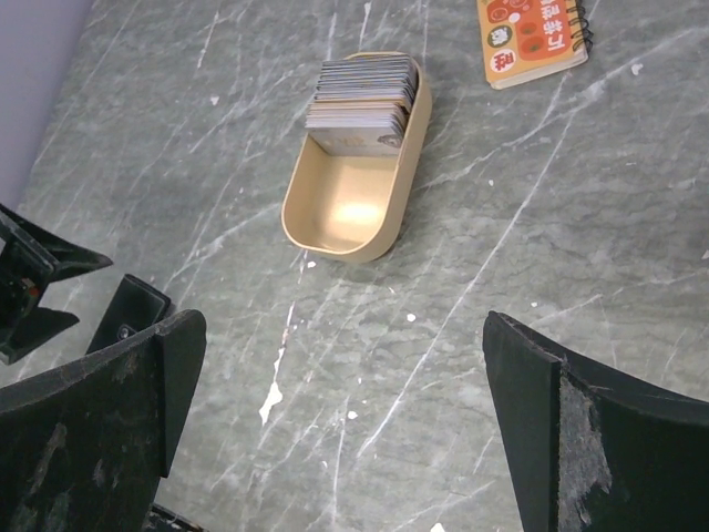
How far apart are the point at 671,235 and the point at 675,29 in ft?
0.557

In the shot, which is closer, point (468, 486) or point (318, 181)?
point (468, 486)

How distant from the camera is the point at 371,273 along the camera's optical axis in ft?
1.405

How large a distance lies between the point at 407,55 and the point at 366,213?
0.455 ft

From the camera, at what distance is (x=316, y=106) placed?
42.4 centimetres

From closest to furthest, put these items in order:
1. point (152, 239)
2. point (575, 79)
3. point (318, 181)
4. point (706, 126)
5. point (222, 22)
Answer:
1. point (706, 126)
2. point (575, 79)
3. point (318, 181)
4. point (152, 239)
5. point (222, 22)

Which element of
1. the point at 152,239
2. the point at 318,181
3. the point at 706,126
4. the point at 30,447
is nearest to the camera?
the point at 30,447

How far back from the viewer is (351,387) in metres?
0.409

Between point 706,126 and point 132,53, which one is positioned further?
point 132,53

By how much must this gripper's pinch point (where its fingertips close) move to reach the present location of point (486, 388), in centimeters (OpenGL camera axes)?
(10.4, -7.5, -21.3)

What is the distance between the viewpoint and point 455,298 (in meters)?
0.391

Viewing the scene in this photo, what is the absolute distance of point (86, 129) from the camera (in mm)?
672

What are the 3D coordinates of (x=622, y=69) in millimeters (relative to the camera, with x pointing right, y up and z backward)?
(215, 158, -380)

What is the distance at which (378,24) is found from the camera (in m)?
0.496

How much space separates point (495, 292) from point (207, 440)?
0.987 ft

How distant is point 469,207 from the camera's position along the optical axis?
0.405 m

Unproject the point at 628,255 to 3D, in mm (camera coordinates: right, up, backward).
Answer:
(199, 8, -344)

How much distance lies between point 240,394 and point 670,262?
37.2 centimetres

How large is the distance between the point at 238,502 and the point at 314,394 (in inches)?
4.69

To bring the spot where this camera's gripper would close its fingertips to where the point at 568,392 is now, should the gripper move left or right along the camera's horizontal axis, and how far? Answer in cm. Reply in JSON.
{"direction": "right", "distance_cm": 4.3}

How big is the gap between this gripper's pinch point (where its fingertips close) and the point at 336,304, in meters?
0.287

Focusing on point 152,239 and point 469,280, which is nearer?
point 469,280

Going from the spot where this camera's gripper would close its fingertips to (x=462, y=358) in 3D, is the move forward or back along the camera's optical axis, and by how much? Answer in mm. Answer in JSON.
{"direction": "forward", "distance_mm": 227}

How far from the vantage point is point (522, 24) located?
1.358 feet

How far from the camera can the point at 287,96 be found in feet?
1.721

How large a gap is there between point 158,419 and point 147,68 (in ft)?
2.147

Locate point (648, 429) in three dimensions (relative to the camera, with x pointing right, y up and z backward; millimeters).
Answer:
(39, -22, -63)
